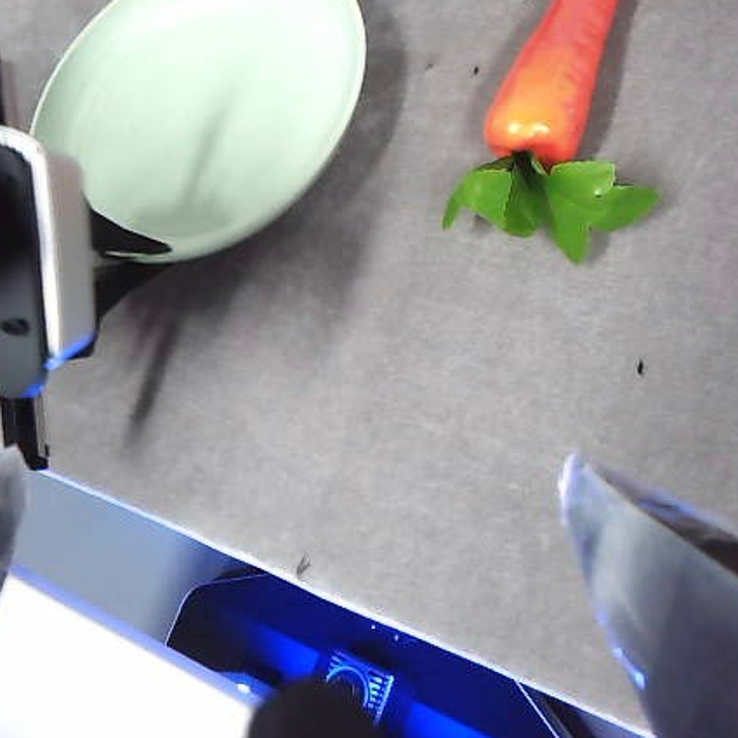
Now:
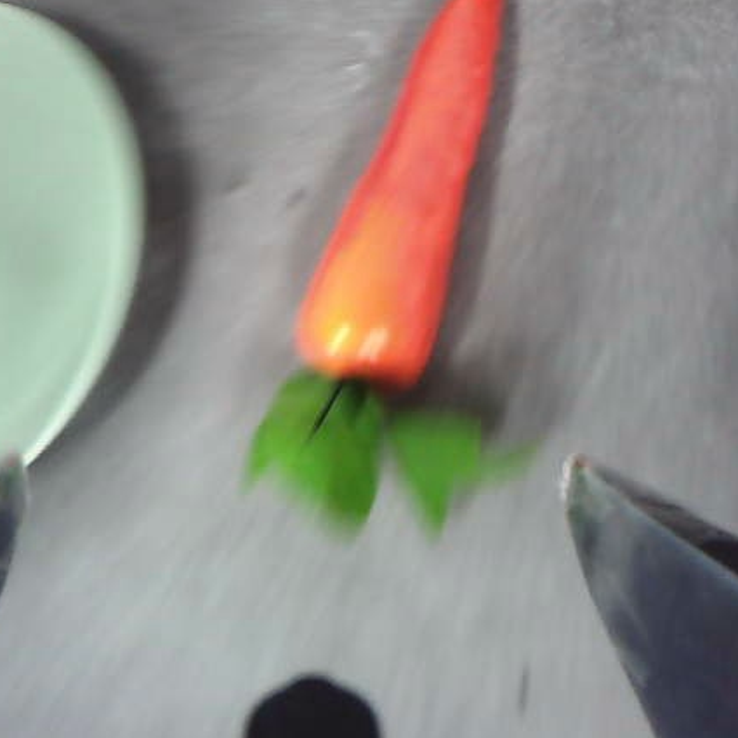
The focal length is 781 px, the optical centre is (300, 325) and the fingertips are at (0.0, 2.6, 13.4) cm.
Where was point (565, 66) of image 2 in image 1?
out of view
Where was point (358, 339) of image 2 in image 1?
[527, 128]
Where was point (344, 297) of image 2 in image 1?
[518, 104]
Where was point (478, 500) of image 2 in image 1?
[609, 256]
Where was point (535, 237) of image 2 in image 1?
[655, 83]
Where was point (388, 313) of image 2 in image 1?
[549, 113]
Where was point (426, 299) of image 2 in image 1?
[576, 107]
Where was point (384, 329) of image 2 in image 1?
[546, 122]
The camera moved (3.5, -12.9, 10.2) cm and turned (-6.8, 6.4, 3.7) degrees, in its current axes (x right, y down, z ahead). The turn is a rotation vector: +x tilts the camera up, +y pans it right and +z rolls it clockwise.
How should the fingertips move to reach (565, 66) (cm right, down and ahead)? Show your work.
In image 1: out of view, so can't triangulate
Estimated depth ≈ 25.3 cm
Right of the camera = (x − centre x) × depth / focal length = (565 − 300) × 25.3 / 781 = 8.6 cm
Down from the camera = (y − centre y) × depth / focal length = (66 − 325) × 25.3 / 781 = -8.4 cm
Offset = (right, down, depth) − fingertips = (8.6, -8.4, 25.3) − (0.0, 2.6, 13.4) = (8.6, -11.0, 11.9) cm
Between the fingers? no
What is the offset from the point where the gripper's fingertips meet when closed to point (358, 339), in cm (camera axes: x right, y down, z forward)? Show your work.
In image 1: (527, 128)
Lens distortion: small
Without the rotation = (527, 128) rotated by (6.8, -6.4, -3.7) degrees = (426, 20)
Shift in y = 20 − 339 = -319 px
Pixels from centre = 20 − 325 = -305 px
Depth = (focal length × move down − pixels from centre × move ahead) / shift = (781 × (-12.9) − (-305) × 10.2) / (-319) = (-10074.9 − (-3111)) / (-319) = -6963.9 / (-319) = 21.8 cm
Right of the camera = (x − centre x) × depth / focal length = (358 − 300) × 21.8 / 781 = 1.6 cm
Down from the camera = (y − centre y) × depth / focal length = (339 − 325) × 21.8 / 781 = 0.4 cm
Offset = (right, down, depth) − fingertips = (1.6, 0.4, 21.8) − (0.0, 2.6, 13.4) = (1.6, -2.2, 8.4) cm
Between the fingers? no
